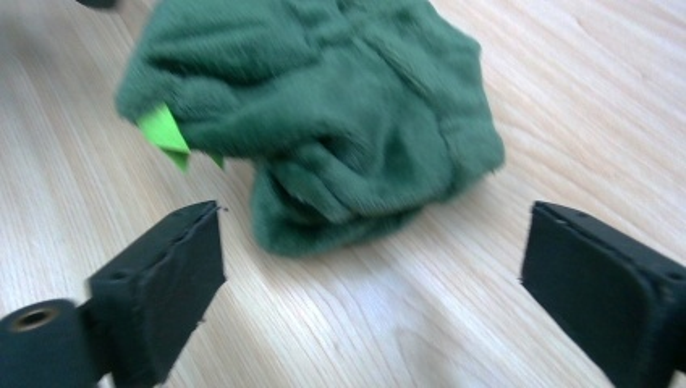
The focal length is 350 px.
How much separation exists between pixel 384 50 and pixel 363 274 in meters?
0.094

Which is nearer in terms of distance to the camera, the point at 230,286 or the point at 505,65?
the point at 230,286

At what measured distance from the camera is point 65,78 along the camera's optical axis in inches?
8.17

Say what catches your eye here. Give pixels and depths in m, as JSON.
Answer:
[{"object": "bright green tag", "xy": [165, 131], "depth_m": 0.115}, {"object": "cloth", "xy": [324, 113], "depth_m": 0.119}]

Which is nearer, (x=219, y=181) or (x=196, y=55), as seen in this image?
(x=196, y=55)

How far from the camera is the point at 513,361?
0.135m

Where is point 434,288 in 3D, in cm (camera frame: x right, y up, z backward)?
(3.9, -4.0, -14.9)

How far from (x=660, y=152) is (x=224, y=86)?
0.716ft

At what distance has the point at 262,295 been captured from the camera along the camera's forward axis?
147 mm

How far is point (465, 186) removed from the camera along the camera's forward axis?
0.135 m

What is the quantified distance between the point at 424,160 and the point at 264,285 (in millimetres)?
84

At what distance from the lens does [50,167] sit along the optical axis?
7.00 inches

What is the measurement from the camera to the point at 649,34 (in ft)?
0.743

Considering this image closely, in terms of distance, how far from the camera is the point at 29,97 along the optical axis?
0.200 m

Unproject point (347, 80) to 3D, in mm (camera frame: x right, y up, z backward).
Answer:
(2, 43, -133)

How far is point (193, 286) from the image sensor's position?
0.253 ft

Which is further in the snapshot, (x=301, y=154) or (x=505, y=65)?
(x=505, y=65)

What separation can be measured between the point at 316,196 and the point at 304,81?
0.138 ft
